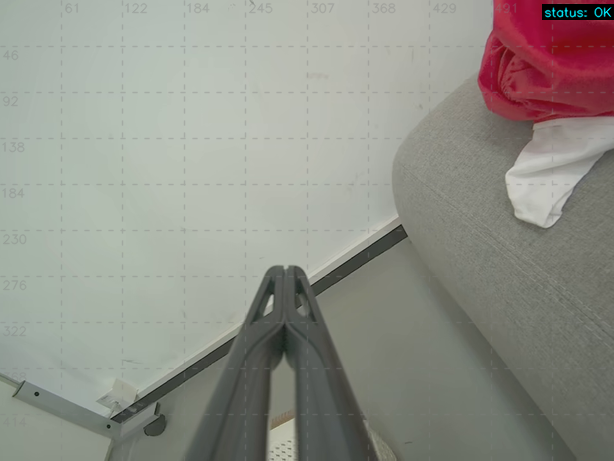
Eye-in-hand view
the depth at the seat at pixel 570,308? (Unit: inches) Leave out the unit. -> 7.6
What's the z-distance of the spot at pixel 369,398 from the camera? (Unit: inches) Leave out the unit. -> 22.3
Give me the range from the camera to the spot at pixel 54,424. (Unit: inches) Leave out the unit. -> 29.1
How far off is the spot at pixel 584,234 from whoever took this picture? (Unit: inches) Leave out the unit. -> 7.8
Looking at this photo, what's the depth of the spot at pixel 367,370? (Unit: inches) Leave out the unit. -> 24.1
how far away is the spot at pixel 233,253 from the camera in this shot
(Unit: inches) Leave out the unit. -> 30.0
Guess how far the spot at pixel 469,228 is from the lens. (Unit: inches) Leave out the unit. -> 11.3
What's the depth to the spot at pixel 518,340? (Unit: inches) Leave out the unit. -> 9.4
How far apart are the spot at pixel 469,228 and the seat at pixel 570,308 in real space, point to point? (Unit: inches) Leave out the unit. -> 4.2
